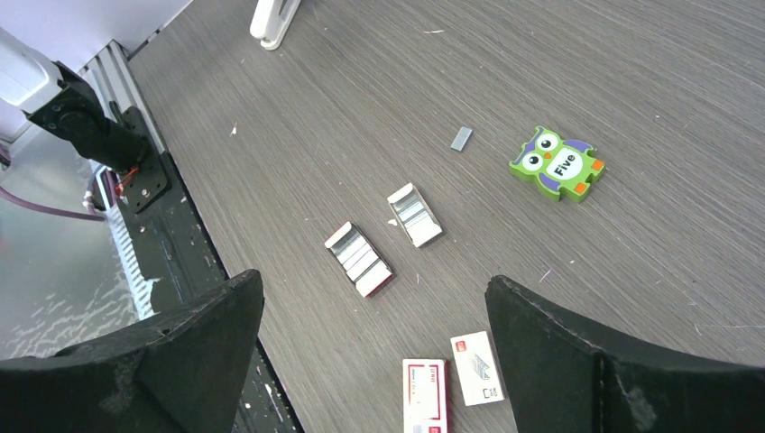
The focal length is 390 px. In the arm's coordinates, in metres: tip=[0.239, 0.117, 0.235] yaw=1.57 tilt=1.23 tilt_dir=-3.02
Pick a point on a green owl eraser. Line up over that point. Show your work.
Green owl eraser: at (556, 162)
Where the gripper would land: (453, 321)
Gap right in the image ≈ 0.103 m
Gap up in the image ≈ 0.132 m
Image right, in the arm's axes = (cos(yaw), sin(yaw)) = (cos(1.57), sin(1.57)) = (0.001, 1.000)
Image up, in the arm's axes = (-sin(yaw), cos(yaw)) = (-1.000, 0.001)
Move = gap right * image right + gap up * image up = 0.103 * (0.001, 1.000) + 0.132 * (-1.000, 0.001) = (-0.132, 0.103) m
Target = tip + move = (0.239, 0.117) + (-0.132, 0.103) = (0.107, 0.220) m
Length of the move = sqrt((-0.132)^2 + 0.103^2) = 0.167 m
Lined up already (within 0.02 m)? 0.167 >= 0.02, so no
